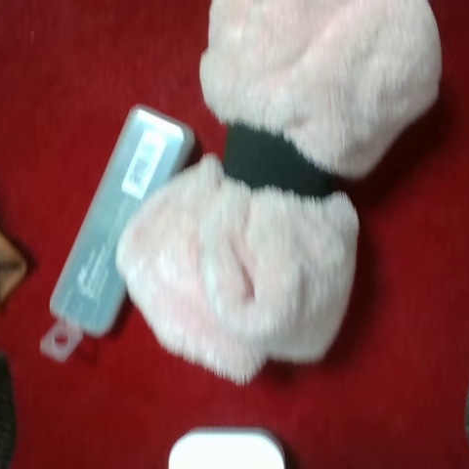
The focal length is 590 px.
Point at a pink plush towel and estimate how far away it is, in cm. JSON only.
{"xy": [237, 274], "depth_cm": 21.8}
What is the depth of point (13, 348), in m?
0.342
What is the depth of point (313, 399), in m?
0.310
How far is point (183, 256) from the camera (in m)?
0.241
